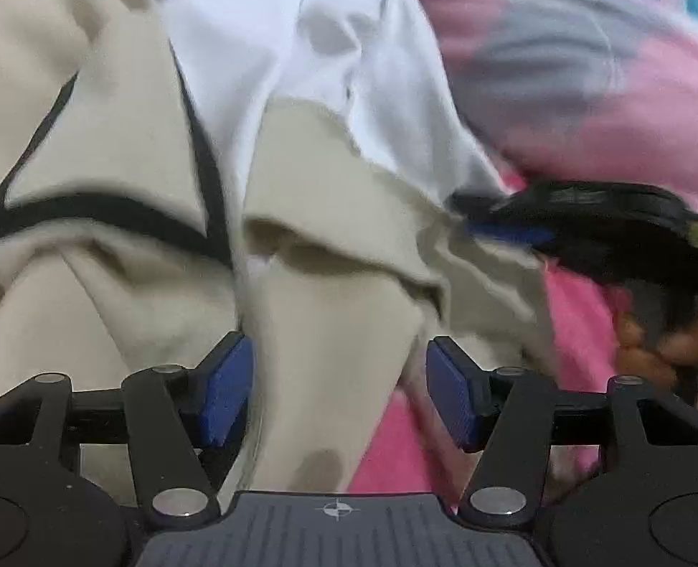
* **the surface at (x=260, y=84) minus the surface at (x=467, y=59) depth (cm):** -16.8
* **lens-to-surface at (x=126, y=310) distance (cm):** 18.7
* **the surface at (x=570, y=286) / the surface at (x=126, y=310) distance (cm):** 36.8
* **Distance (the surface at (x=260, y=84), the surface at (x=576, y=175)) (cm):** 31.9
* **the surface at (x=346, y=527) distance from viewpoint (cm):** 6.1
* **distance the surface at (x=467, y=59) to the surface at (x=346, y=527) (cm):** 49.3
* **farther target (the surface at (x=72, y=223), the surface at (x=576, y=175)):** surface at (x=576, y=175)
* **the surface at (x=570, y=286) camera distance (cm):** 43.5
